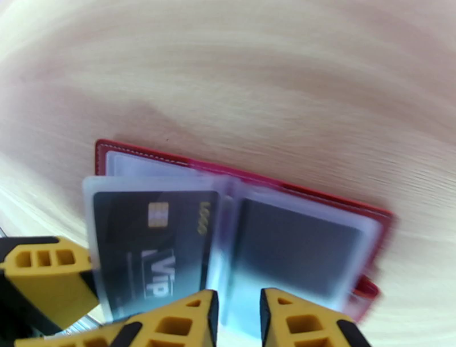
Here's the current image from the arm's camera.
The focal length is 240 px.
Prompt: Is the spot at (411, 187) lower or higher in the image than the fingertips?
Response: Higher.

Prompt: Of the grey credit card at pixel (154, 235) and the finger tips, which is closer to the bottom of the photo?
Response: The finger tips.

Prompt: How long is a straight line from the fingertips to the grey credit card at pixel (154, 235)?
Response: Roughly 1.8 in.

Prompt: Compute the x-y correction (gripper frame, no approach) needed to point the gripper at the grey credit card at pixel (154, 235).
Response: Left 1.4 in and up 0.8 in.

